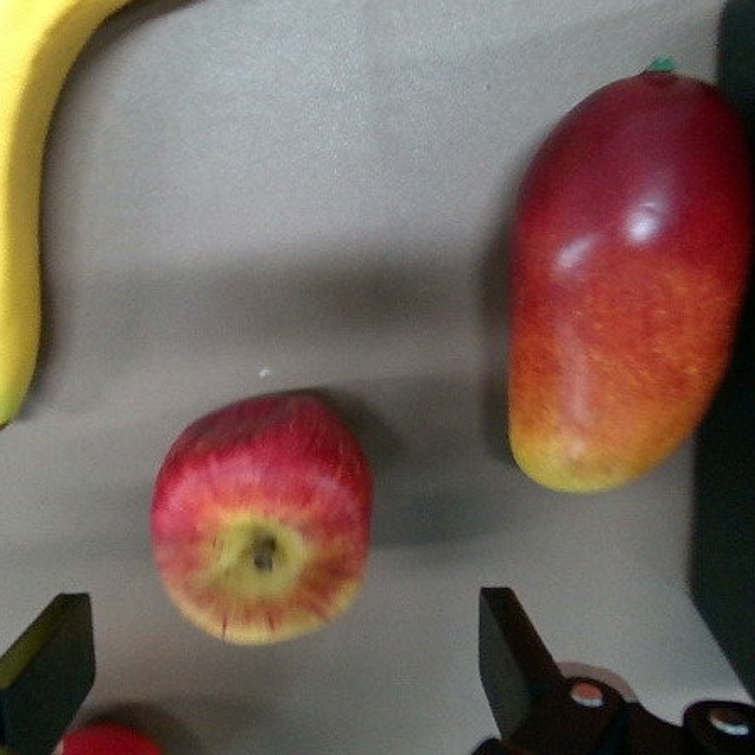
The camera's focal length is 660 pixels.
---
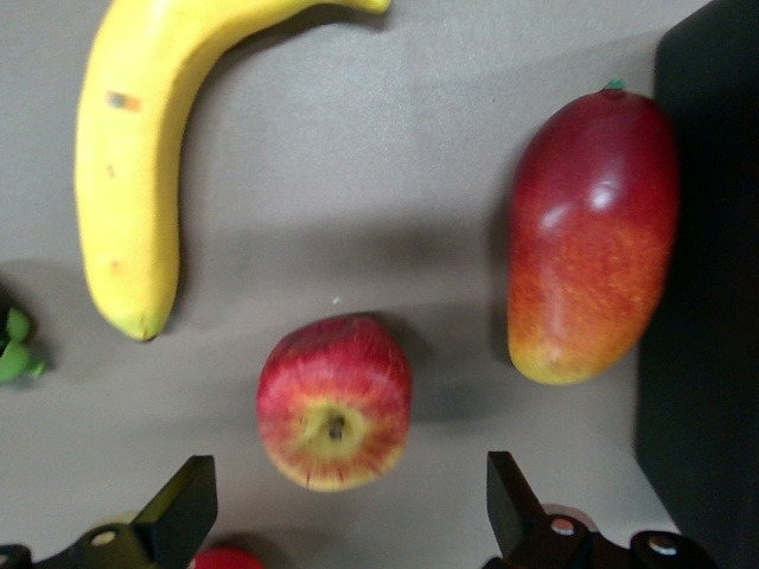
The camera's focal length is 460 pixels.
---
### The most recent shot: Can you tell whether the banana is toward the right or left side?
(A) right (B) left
(B) left

